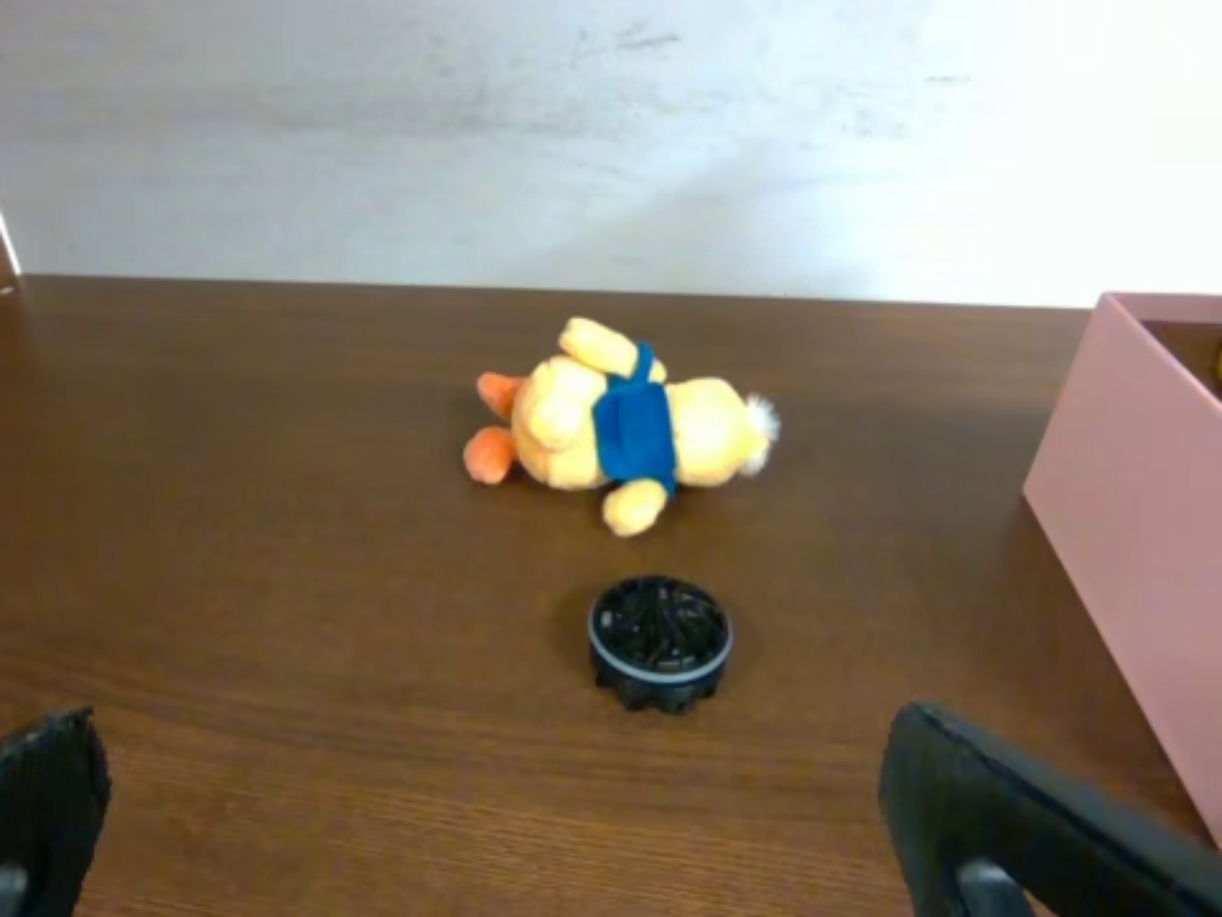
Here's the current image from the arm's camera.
object width the small black ribbed disc ... 5.0 cm
the blue shirt depth (from camera) ... 37.2 cm
direct distance the small black ribbed disc at (665, 638)–the blue shirt at (625, 434) ... 10.5 cm
